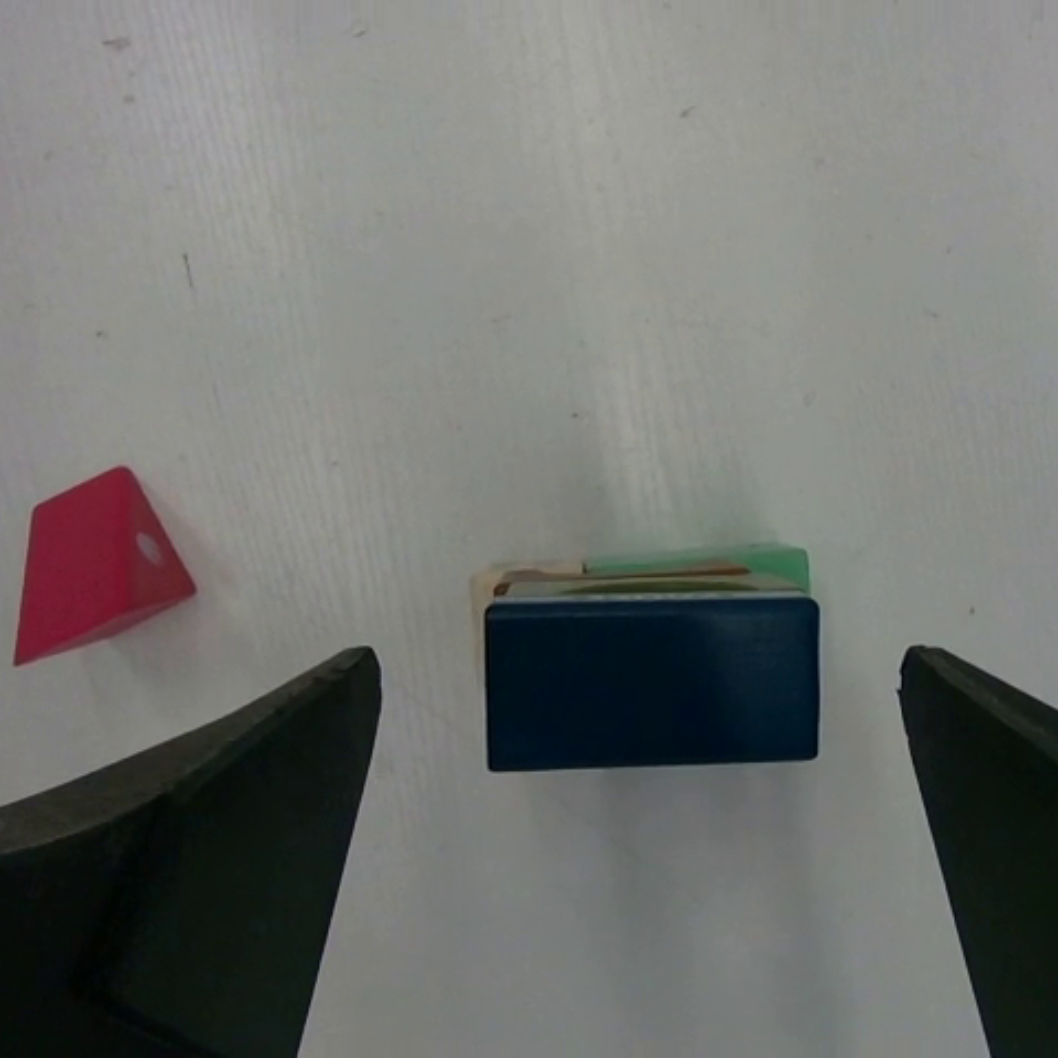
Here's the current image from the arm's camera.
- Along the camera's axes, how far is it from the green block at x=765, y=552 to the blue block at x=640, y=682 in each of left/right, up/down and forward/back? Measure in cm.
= left by 3.4 / down by 2.2 / back by 9.6
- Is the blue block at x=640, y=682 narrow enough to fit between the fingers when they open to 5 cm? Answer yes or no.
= Yes
